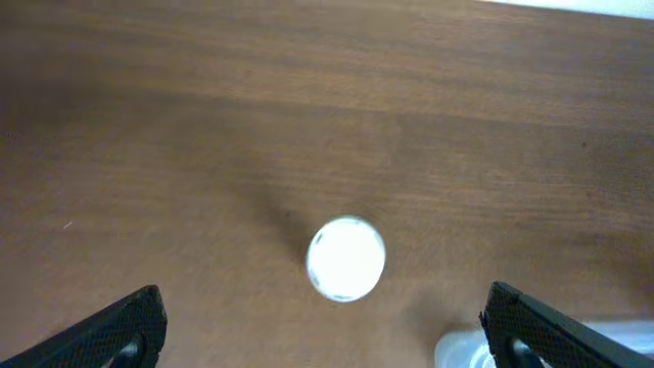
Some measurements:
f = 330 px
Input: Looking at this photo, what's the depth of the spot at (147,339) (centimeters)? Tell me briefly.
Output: In camera coordinates, the spot at (147,339) has a depth of 8.7 centimeters.
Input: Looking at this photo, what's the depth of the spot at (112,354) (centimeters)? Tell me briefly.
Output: In camera coordinates, the spot at (112,354) has a depth of 7.3 centimeters.
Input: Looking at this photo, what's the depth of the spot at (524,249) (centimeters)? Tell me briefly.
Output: In camera coordinates, the spot at (524,249) has a depth of 30.1 centimeters.
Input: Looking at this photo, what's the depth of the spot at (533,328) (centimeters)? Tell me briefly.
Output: In camera coordinates, the spot at (533,328) has a depth of 7.4 centimeters.
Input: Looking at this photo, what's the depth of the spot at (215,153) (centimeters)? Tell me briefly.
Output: In camera coordinates, the spot at (215,153) has a depth of 29.7 centimeters.
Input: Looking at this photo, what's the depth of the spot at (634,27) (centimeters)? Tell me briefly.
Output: In camera coordinates, the spot at (634,27) has a depth of 38.3 centimeters.
